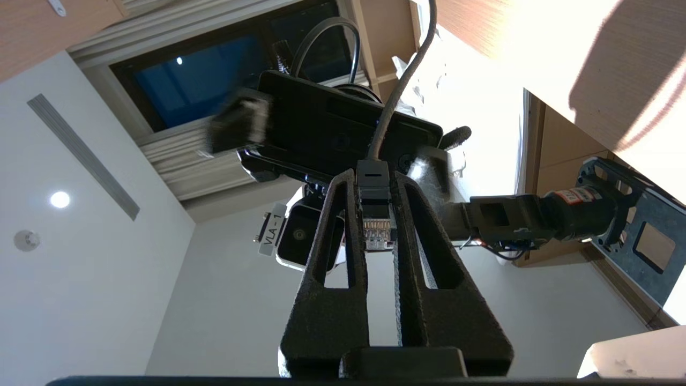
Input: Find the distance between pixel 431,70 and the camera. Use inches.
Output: Roughly 82.8 in from the viewpoint.
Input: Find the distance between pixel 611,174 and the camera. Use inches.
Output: Roughly 22.1 in from the viewpoint.
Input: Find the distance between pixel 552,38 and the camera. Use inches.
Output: Roughly 20.2 in from the viewpoint.
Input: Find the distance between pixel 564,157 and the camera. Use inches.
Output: Roughly 56.3 in from the viewpoint.
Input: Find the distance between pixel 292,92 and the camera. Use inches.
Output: Roughly 8.2 in from the viewpoint.
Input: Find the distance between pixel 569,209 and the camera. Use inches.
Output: Roughly 21.7 in from the viewpoint.
